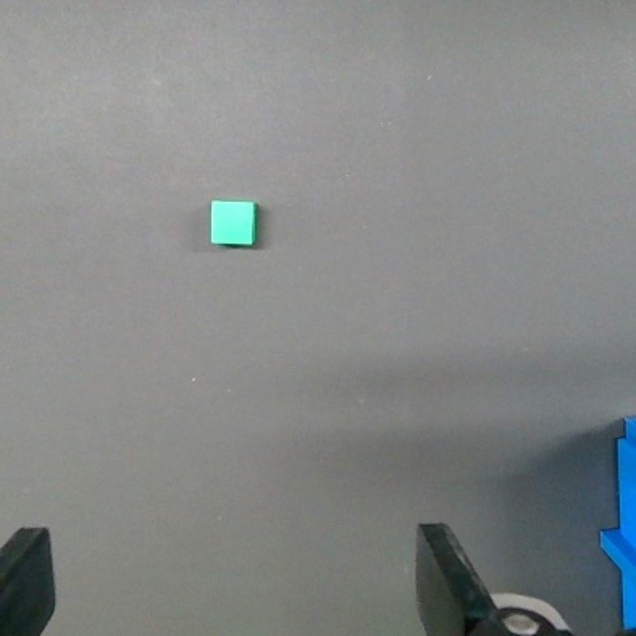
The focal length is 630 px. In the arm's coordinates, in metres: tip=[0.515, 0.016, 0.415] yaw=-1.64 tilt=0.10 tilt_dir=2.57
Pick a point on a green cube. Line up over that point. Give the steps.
Green cube: pixel (233, 218)
Where the gripper would land: (286, 320)
Error right in the image ≈ -0.042 m
Error up in the image ≈ 0.092 m
Image right, in the arm's axes = (cos(yaw), sin(yaw)) = (cos(-1.64), sin(-1.64)) = (-0.069, -0.998)
Image up, in the arm's axes = (-sin(yaw), cos(yaw)) = (0.998, -0.069)
Move = error right × image right + error up × image up = -0.042 × (-0.069, -0.998) + 0.092 × (0.998, -0.069) = (0.095, 0.036) m
New position = tip + move = (0.515, 0.016) + (0.095, 0.036) = (0.610, 0.052) m
Length of the move = √(0.095² + 0.036²) = 0.102 m
Lined up before moving (within 0.02 m)? 0.102 ≥ 0.02, so no
